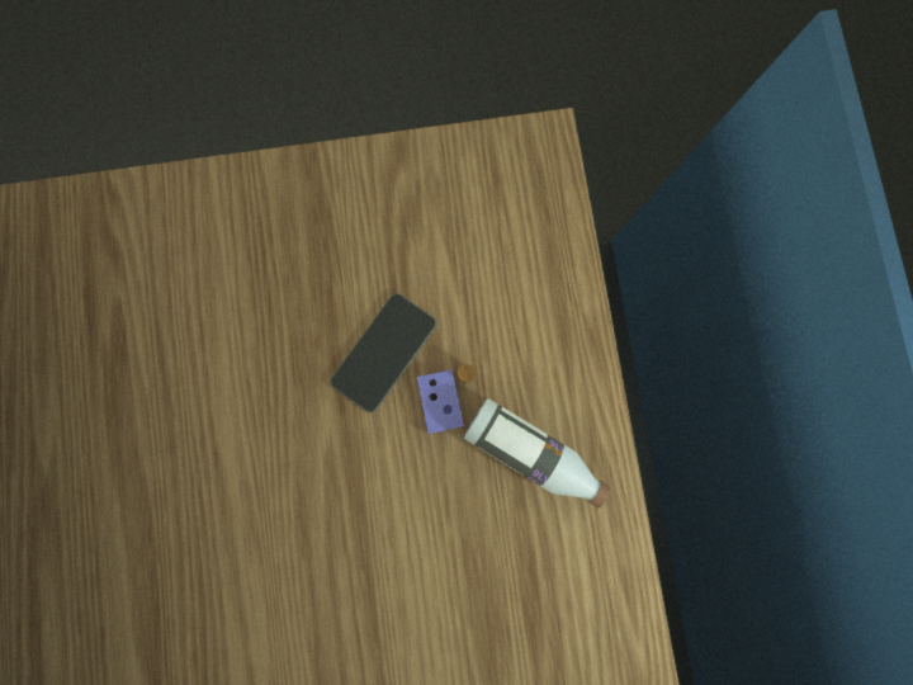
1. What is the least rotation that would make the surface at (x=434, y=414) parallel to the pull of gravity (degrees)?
90
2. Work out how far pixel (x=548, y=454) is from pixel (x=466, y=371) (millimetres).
141
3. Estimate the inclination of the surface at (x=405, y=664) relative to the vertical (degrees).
90
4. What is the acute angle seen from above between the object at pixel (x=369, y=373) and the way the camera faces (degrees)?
37
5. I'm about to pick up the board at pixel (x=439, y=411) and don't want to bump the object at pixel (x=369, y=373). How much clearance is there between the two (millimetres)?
19
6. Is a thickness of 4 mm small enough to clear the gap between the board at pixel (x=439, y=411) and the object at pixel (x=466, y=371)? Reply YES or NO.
YES
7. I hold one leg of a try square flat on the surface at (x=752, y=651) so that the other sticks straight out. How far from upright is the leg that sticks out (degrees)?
90
